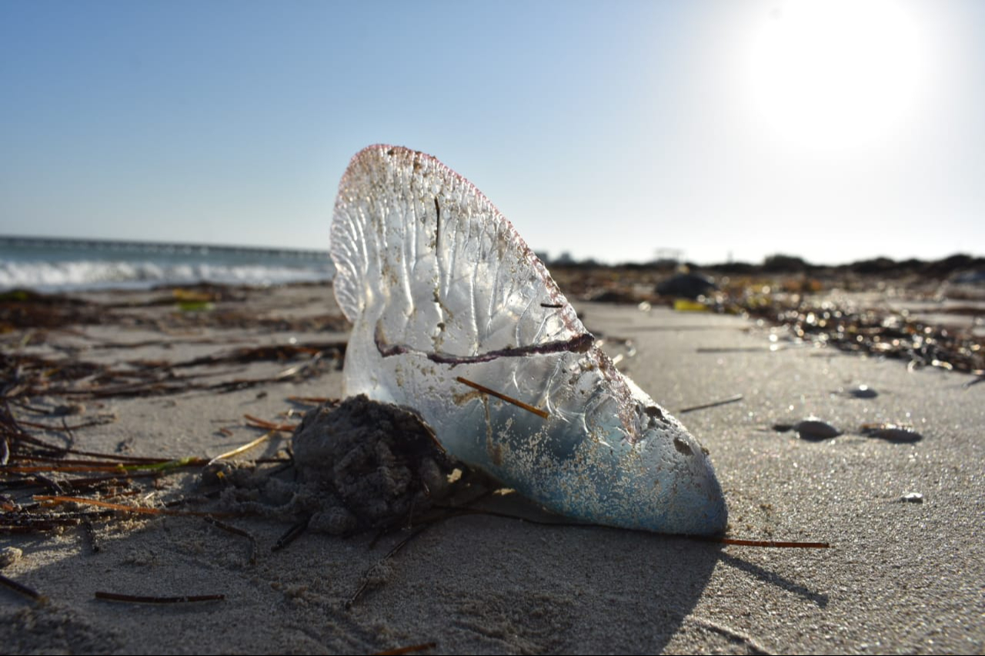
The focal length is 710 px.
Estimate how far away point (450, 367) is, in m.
0.268
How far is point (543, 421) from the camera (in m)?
0.250
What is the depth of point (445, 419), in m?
0.272
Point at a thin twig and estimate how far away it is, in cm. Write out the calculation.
Position in the image: (155, 599)
Edges: (95, 597), (225, 598)
Apparent size = sqrt((225 - 95)^2 + (598 - 597)^2) = 130 px
Physical size: about 3.7 cm
Distance = focal length * physical size / apparent size = 710 * 3.7 / 130 = 20.2 cm
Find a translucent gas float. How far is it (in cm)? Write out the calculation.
Position in the image: (499, 353)
Edges: (340, 184), (682, 533)
Apparent size = sqrt((682 - 340)^2 + (533 - 184)^2) = 489 px
Physical size: about 17.6 cm
Distance = focal length * physical size / apparent size = 710 * 17.6 / 489 = 25.6 cm
